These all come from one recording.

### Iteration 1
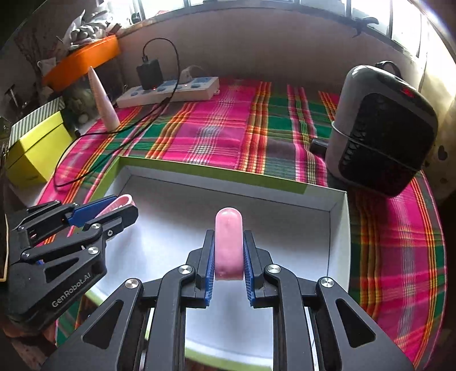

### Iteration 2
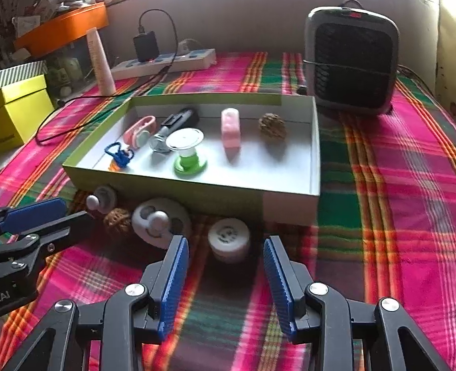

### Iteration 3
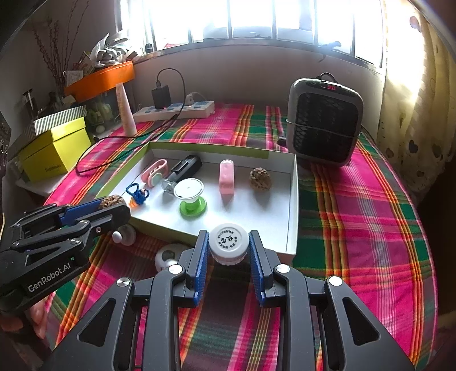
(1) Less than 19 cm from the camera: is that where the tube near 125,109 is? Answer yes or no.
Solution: No
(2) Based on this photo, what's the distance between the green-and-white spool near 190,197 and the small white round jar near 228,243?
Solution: Roughly 8.6 cm
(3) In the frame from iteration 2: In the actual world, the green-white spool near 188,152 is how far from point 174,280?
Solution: Roughly 14.9 cm
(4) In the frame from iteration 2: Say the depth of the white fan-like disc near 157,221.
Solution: Roughly 16.6 cm
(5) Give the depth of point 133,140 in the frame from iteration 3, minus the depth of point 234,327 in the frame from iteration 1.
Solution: 26.5 cm
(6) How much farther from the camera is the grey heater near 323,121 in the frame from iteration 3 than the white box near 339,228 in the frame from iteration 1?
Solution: 8.6 cm
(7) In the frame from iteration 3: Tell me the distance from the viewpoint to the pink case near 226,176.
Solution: Roughly 21.4 cm
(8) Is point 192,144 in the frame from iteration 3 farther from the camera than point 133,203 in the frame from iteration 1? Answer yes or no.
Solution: Yes
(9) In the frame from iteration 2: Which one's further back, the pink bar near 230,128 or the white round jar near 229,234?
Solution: The pink bar
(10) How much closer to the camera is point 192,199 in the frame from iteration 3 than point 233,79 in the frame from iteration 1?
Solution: 18.2 cm
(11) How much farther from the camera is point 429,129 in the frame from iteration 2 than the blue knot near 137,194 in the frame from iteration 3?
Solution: 3.8 cm
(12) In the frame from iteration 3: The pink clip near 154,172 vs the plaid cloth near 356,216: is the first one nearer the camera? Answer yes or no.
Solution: No
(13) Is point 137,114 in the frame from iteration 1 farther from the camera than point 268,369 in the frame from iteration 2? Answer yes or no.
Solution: Yes
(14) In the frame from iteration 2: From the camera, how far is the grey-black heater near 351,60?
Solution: Roughly 22.8 cm
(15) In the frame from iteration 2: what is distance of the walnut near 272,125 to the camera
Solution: Roughly 23.1 cm
